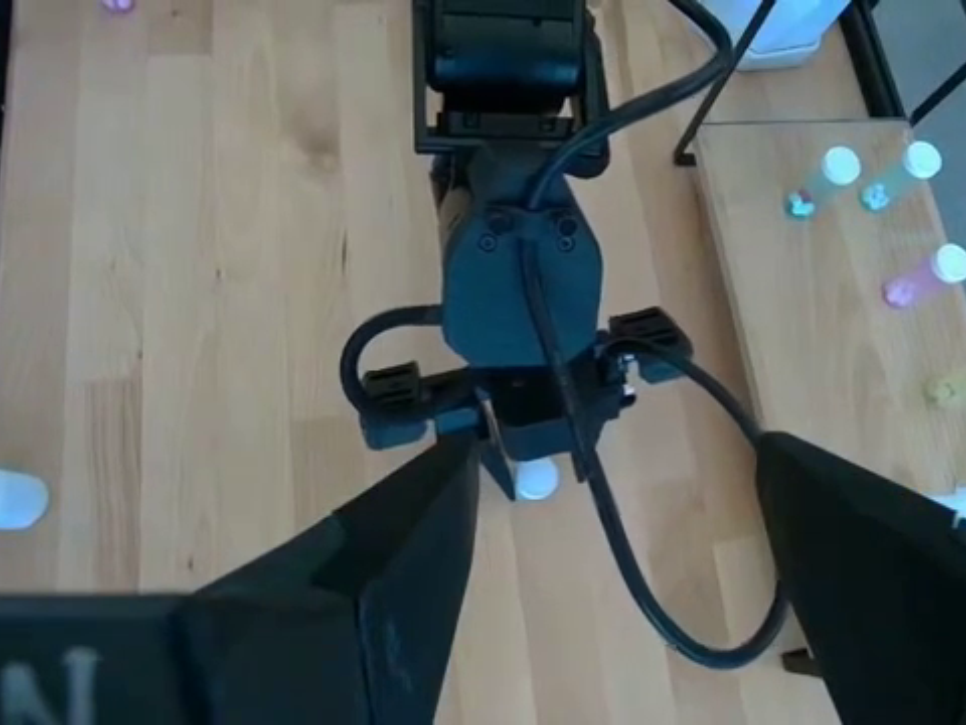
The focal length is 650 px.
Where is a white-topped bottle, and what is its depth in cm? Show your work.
Position in the image: (916, 168)
Edge pixels: (870, 209), (934, 148)
Span in the image = sqrt((934 - 870)^2 + (209 - 148)^2) = 88 px
Physical span ≈ 6.3 cm
Depth = focal length * physical span / span in the image = 650 * 6.3 / 88 = 46.5 cm
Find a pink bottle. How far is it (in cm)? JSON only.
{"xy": [942, 270], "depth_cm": 44.3}
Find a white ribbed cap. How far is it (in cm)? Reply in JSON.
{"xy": [840, 164], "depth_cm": 45.1}
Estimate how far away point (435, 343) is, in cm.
47.6
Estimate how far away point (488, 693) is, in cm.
41.6
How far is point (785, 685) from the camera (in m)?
0.45
